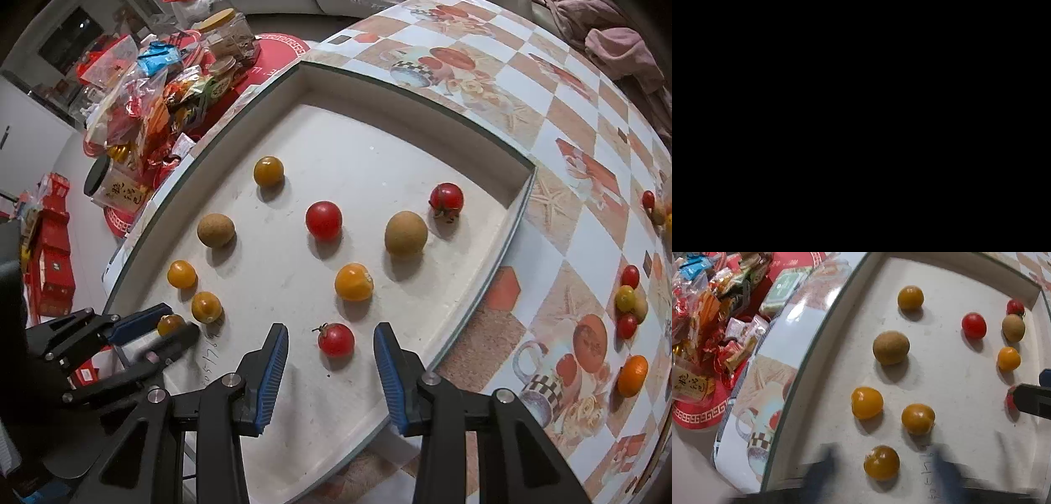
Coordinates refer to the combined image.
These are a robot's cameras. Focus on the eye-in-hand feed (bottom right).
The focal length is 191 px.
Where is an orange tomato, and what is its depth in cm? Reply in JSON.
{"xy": [881, 462], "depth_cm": 11.0}
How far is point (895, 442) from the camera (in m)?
0.13
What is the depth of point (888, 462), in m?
0.11
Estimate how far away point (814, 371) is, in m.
0.13
